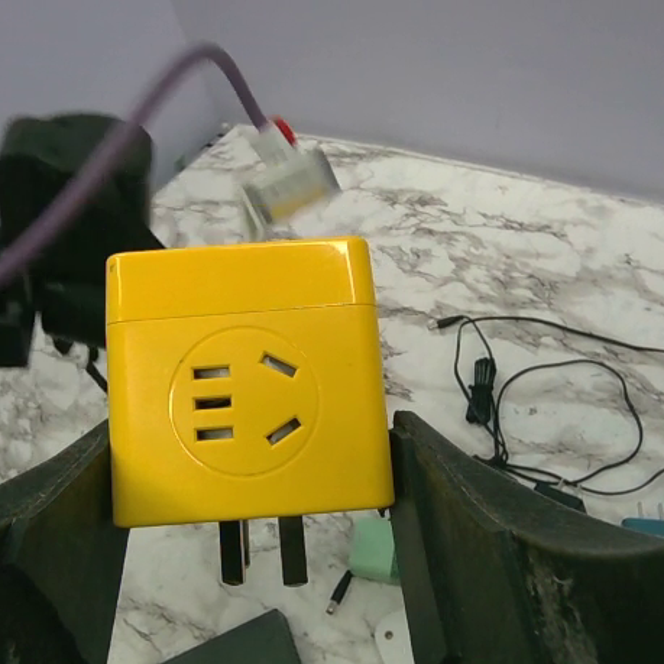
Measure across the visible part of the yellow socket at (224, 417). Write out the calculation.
Actual span ≈ 5.7 cm
Endpoints: (108, 424), (386, 408)
Apparent span = √((386 - 108)² + (424 - 408)²) = 278 px
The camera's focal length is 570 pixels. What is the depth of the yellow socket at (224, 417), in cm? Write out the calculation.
Distance = focal length × actual span / apparent span = 570 × 5.7 / 278 = 11.7 cm
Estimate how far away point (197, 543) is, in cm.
49.8
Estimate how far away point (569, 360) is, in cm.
50.5
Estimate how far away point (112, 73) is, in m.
0.831
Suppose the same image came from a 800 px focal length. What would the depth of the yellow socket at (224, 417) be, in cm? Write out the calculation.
Distance = focal length × actual span / apparent span = 800 × 5.7 / 278 = 16.4 cm
